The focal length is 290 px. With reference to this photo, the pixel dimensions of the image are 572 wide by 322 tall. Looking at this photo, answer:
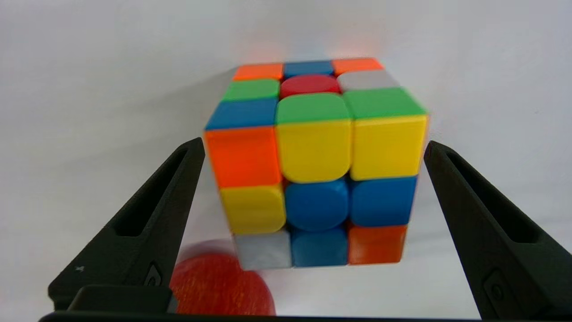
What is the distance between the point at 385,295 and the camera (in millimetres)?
263

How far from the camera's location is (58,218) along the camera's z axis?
21.4 cm

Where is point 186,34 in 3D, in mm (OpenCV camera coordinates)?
(-53, -69, 153)

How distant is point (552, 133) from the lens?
185 millimetres

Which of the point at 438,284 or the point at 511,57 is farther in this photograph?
the point at 438,284

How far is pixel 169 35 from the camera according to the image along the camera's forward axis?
0.154 meters

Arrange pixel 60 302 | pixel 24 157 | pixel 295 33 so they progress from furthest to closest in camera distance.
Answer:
pixel 24 157 → pixel 295 33 → pixel 60 302

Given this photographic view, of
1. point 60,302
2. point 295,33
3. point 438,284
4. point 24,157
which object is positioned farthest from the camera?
point 438,284

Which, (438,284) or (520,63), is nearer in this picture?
(520,63)

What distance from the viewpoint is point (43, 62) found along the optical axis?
0.160m

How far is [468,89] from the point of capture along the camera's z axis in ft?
0.559

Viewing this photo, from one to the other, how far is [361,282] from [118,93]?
0.238m

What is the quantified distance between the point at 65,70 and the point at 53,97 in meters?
0.020

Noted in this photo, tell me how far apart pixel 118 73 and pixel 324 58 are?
4.64 inches

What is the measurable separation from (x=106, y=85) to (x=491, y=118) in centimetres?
23.6

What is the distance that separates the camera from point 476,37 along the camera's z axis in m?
0.156

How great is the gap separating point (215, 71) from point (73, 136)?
0.104 meters

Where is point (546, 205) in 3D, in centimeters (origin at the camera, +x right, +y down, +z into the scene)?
(19.4, 3.2, 21.4)

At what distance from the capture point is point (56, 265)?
0.775 ft

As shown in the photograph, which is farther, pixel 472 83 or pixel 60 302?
pixel 472 83

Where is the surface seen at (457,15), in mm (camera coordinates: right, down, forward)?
(89, -76, 149)

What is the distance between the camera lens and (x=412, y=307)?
0.270 metres

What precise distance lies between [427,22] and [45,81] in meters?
0.216
